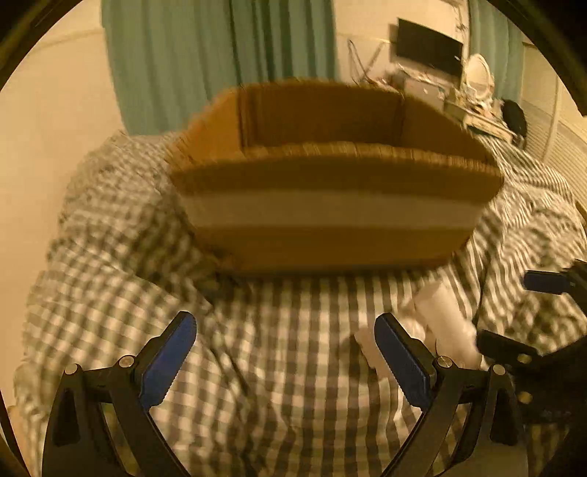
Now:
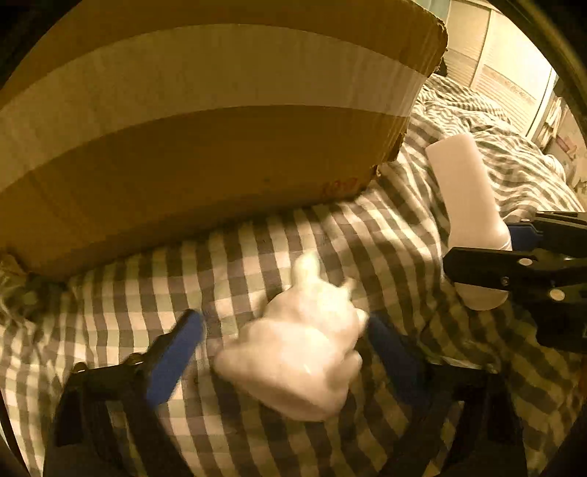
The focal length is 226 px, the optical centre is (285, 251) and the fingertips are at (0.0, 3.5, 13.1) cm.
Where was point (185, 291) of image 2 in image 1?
[338, 303]
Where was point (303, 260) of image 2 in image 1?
[404, 302]
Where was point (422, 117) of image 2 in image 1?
[491, 209]
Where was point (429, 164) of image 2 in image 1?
[488, 248]
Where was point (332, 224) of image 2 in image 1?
[422, 284]
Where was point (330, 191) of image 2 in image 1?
[424, 262]
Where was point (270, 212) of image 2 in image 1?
[389, 269]
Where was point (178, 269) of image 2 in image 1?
[336, 291]
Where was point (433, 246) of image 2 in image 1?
[475, 305]
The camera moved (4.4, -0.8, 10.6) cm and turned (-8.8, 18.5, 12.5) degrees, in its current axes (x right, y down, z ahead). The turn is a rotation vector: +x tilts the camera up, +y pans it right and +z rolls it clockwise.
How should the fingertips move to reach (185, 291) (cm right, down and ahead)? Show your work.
Same point in image 1: (338, 303)
Lens distortion: too large to triangulate
Depth ≈ 11.2 cm
Right of the camera ≈ -5.4 cm
Down from the camera ≈ 2.2 cm
From the fingertips = (right, down, depth) - fingertips = (-5.4, 2.2, 11.2) - (0.0, 3.5, 13.1) = (-5.4, -1.3, -1.9) cm
Between the fingers? no
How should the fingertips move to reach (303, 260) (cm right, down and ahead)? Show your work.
Same point in image 1: (404, 302)
Lens distortion: too large to triangulate
Depth ≈ 11.3 cm
Right of the camera = (x - centre x) · depth / focal length = (303 - 285) · 11.3 / 226 = 0.9 cm
Down from the camera = (y - centre y) · depth / focal length = (260 - 251) · 11.3 / 226 = 0.5 cm
From the fingertips = (right, down, depth) - fingertips = (0.9, 0.5, 11.3) - (0.0, 3.5, 13.1) = (0.9, -3.0, -1.8) cm
Between the fingers? no
